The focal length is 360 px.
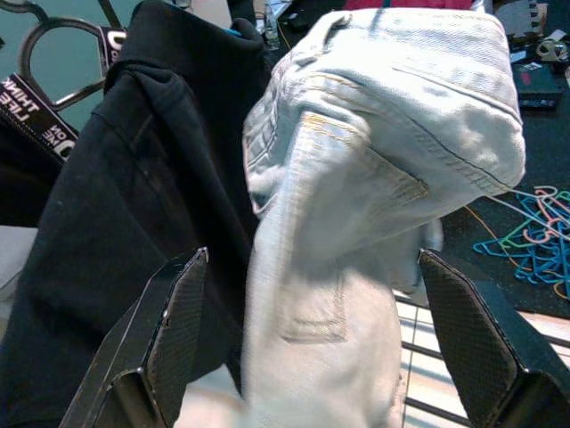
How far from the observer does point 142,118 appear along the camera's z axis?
20.3 centimetres

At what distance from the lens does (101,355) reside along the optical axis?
6.9 cm

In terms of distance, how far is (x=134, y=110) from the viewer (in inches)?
7.86

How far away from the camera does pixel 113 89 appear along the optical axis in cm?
19.3

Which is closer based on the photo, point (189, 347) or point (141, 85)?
point (189, 347)

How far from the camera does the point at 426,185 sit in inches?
7.03

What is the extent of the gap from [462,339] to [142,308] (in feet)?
0.246

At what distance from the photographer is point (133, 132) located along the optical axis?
0.651 feet

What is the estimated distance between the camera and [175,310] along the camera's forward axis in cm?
8.1

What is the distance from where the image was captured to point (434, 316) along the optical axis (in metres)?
0.102

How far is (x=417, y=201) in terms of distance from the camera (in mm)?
184

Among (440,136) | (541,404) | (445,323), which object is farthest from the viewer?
(440,136)

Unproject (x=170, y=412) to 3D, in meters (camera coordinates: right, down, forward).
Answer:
(-0.025, 0.044, 0.077)

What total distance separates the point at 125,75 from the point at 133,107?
0.018m

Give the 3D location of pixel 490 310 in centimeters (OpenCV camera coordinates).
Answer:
(4.5, 2.1, 7.7)

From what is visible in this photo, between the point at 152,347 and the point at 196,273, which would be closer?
the point at 152,347

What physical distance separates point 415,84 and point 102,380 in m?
0.151

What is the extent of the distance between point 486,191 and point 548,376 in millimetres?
128

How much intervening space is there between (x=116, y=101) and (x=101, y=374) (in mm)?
167

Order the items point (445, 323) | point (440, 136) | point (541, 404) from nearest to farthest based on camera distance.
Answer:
1. point (541, 404)
2. point (445, 323)
3. point (440, 136)

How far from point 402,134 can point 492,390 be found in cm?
10.6

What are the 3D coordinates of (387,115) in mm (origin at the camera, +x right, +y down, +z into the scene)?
(43, -39, 145)

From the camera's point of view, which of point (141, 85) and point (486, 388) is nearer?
point (486, 388)
